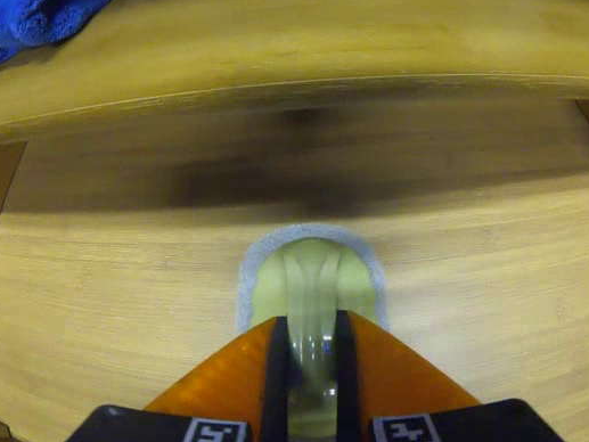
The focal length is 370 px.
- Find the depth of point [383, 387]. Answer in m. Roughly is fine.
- 0.09 m
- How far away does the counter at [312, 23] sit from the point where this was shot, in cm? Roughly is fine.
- 13 cm
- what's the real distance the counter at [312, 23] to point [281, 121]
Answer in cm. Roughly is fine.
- 13 cm
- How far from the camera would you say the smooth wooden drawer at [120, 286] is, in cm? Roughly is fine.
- 22 cm
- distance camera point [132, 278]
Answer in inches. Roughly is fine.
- 9 in
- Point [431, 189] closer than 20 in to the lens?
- yes
